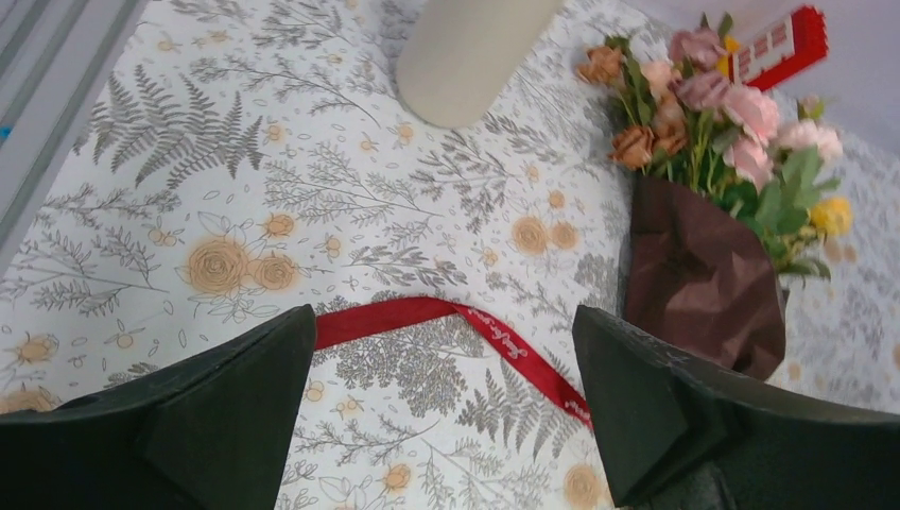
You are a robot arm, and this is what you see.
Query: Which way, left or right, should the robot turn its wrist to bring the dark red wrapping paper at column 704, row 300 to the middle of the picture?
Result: right
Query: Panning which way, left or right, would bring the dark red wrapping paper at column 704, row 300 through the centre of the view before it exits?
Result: right
